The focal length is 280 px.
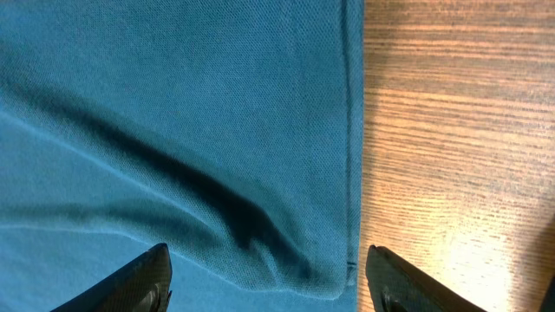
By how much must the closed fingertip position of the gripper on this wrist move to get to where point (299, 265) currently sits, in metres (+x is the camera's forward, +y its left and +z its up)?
(0.065, -0.014, -0.028)

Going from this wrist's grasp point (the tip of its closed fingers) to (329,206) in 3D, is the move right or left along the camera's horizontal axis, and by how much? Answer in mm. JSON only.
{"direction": "right", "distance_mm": 28}

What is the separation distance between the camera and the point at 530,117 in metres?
0.114

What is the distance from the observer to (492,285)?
0.142 meters

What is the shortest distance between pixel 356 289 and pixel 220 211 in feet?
0.299

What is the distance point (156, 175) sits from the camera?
0.159m

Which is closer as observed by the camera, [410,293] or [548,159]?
[410,293]

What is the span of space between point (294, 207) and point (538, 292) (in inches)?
4.98

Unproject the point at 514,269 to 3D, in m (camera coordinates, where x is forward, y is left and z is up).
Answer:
(0.137, -0.118, -0.056)

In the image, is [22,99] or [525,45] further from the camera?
[22,99]

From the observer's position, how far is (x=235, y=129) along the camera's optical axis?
0.141 meters

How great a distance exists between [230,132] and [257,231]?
0.193 ft

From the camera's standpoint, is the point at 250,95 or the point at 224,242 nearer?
the point at 250,95

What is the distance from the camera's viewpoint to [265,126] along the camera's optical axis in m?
0.136

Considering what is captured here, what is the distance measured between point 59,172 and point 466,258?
0.806ft

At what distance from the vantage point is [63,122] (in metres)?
0.164

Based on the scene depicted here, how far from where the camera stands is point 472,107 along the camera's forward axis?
0.118m

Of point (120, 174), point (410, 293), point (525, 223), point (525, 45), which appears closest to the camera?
point (410, 293)

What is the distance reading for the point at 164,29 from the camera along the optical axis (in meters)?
0.132

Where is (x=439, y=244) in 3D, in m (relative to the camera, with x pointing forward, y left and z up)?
(0.142, -0.084, -0.046)

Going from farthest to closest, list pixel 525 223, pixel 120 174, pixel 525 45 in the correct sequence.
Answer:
1. pixel 120 174
2. pixel 525 223
3. pixel 525 45

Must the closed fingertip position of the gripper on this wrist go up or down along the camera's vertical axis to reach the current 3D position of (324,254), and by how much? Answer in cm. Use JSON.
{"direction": "down", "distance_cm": 1.9}

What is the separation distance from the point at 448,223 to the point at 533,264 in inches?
1.68

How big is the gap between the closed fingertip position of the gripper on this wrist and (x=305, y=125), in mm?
62

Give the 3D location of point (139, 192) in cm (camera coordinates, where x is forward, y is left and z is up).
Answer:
(17.3, 8.4, -2.3)

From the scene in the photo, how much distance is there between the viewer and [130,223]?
0.180 m

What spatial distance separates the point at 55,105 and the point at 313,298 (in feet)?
0.630
